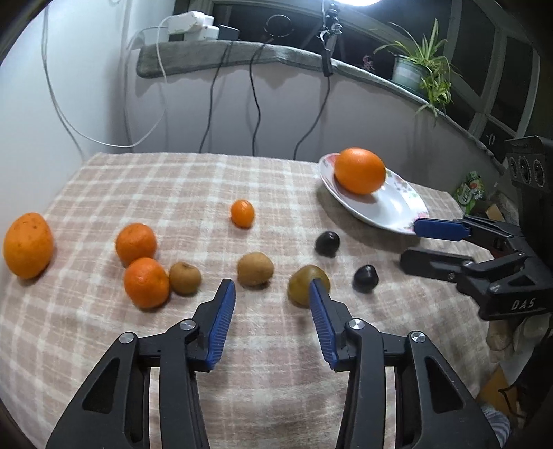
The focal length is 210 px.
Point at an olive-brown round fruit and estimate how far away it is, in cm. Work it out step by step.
Pixel: (256, 268)
Opposite edges: (237, 269), (273, 269)
Size in the image = 273 - 237 = 36 px
Real size ~ 2.9 cm
Depth = focal length * real size / size in the image = 210 * 2.9 / 36 = 16.9 cm
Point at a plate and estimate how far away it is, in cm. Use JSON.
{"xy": [394, 206], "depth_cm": 28.7}
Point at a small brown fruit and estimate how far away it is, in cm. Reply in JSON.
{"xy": [185, 278], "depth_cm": 14.7}
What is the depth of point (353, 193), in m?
0.289
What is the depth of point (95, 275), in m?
0.138
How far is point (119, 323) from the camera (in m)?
0.119
